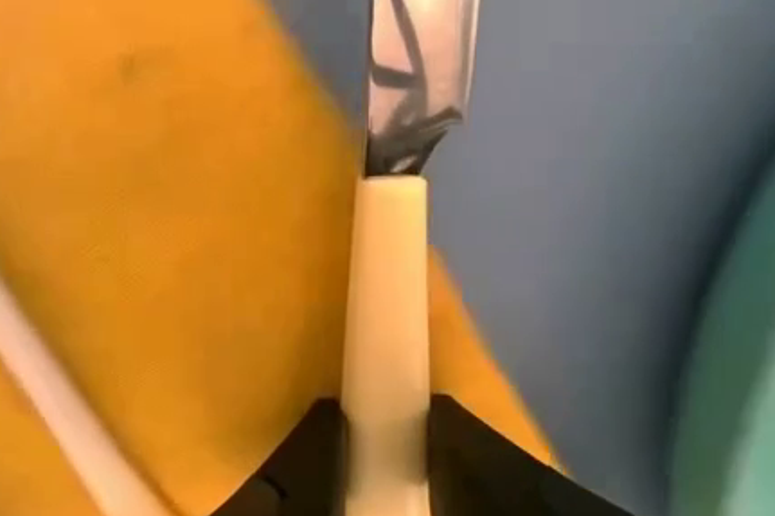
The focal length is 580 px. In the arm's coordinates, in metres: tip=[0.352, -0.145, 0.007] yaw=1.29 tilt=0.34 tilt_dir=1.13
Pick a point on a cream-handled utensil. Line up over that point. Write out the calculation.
Cream-handled utensil: pixel (392, 293)
Spot straight below the gripper: (377, 416)
Error right in the picture ≈ 0.000 m
Error up in the picture ≈ 0.027 m
Picture right, in the arm's axes = (cos(yaw), sin(yaw)) = (cos(1.29), sin(1.29)) = (0.277, 0.961)
Picture up, in the arm's axes = (-sin(yaw), cos(yaw)) = (-0.961, 0.277)
Move = error right × picture right + error up × picture up = 0.000 × (0.277, 0.961) + 0.027 × (-0.961, 0.277) = (-0.026, 0.007) m
New position = tip + move = (0.352, -0.145) + (-0.026, 0.007) = (0.326, -0.138) m
Distance to move = √((-0.026)² + 0.007²) = 0.027 m
Lined up to begin with (within 0.02 m)? 0.027 ≥ 0.02, so no
